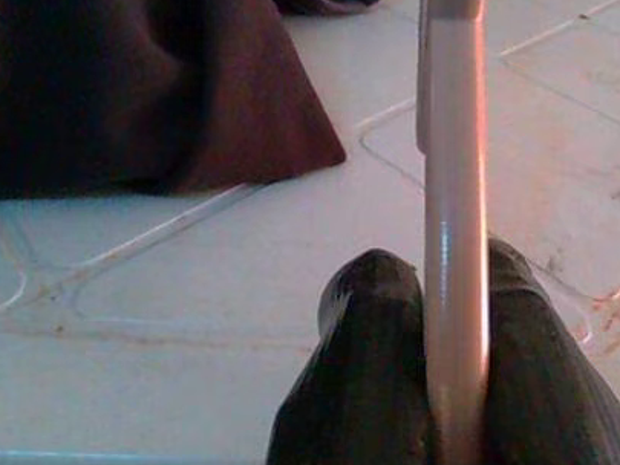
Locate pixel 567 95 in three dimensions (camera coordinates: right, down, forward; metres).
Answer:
(0.121, -0.064, 0.280)

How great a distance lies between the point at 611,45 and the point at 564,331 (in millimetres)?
325

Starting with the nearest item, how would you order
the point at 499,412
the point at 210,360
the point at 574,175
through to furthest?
1. the point at 499,412
2. the point at 210,360
3. the point at 574,175

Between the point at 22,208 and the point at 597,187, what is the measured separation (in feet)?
0.614

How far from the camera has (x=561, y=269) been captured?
0.591ft

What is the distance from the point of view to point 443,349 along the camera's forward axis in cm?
6.4

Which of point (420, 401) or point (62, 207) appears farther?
point (62, 207)

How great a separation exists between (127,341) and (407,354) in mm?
97

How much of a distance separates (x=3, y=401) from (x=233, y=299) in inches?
2.07

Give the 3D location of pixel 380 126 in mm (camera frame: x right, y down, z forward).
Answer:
(27, -40, 235)

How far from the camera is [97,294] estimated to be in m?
0.159

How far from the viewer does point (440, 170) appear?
0.070m

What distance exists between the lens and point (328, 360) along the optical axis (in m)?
0.067

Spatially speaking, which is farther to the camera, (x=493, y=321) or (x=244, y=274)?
(x=244, y=274)

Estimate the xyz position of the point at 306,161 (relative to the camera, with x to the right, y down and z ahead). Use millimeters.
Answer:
(-1, -23, 199)

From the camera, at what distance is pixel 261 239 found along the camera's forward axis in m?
0.178

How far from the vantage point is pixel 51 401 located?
0.137 m

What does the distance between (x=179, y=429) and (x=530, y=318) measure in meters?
0.089

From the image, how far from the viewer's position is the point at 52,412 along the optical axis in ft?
0.444

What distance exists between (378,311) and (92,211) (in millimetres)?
133

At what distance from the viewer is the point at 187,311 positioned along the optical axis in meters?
0.155

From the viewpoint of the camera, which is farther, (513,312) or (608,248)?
(608,248)

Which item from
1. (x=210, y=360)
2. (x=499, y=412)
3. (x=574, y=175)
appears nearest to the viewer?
(x=499, y=412)
